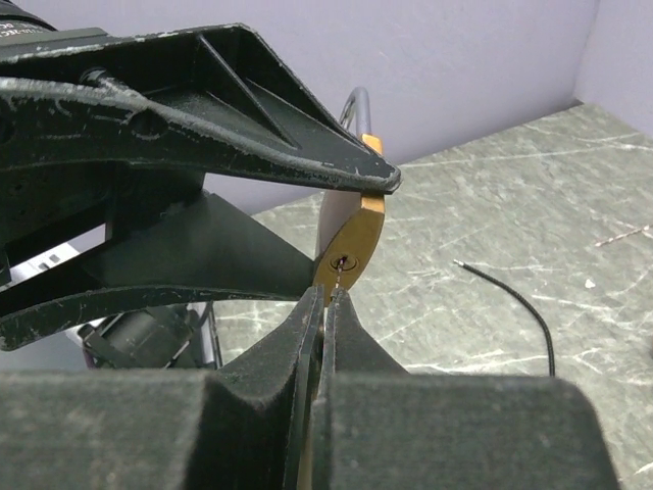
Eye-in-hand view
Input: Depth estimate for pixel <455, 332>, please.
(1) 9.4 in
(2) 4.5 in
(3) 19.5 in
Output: 3
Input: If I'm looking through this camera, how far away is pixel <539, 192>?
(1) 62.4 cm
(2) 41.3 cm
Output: 1
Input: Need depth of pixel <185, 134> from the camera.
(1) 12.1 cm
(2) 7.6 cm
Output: 1
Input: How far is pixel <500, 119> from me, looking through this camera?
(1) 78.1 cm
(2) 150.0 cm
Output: 1
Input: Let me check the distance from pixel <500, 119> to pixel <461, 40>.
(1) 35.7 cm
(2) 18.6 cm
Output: 2
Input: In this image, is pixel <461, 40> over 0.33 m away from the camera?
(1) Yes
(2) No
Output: 1
